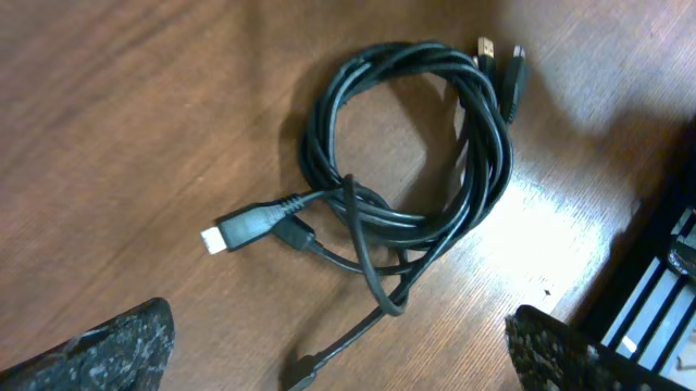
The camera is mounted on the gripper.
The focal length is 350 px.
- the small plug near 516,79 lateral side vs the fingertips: Right.
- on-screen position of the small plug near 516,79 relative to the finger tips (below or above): Above.
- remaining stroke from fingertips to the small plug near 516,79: 16.7cm.
